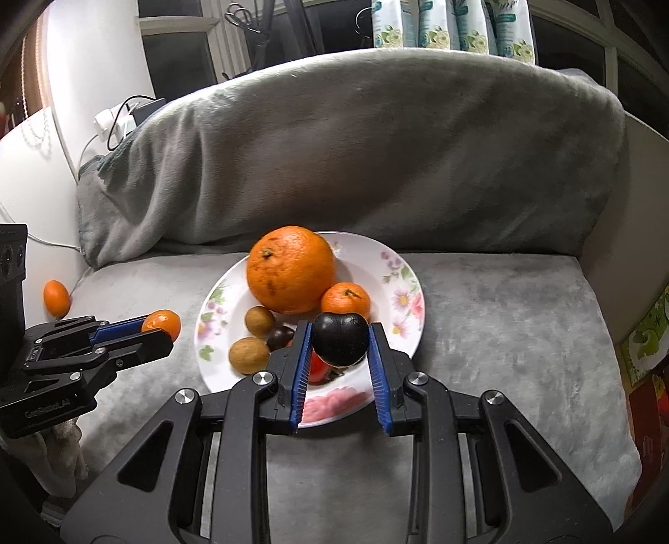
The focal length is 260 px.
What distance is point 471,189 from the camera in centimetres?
19.9

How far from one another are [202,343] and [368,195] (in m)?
0.19

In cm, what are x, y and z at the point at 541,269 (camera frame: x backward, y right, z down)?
(-20.1, 20.7, 0.5)

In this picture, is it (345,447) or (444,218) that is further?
(444,218)

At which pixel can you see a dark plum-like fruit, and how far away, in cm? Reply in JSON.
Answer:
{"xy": [340, 338], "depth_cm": 11.1}

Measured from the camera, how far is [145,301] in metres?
0.27

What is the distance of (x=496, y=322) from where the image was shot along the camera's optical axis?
177 mm

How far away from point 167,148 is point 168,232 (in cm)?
12.8

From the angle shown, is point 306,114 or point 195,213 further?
point 195,213

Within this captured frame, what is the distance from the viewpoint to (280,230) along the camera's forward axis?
0.663 ft

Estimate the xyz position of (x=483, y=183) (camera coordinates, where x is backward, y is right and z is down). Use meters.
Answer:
(-0.192, 0.129, -0.071)

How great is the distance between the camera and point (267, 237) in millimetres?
201

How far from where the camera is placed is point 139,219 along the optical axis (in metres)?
0.31

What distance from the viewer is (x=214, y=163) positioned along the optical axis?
223 mm

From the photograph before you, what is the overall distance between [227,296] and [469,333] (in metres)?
0.21

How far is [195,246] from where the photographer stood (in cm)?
33.3

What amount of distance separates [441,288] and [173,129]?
32.3 centimetres

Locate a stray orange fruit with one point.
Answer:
(57, 297)

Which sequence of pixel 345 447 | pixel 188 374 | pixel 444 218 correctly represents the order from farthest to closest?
1. pixel 444 218
2. pixel 188 374
3. pixel 345 447
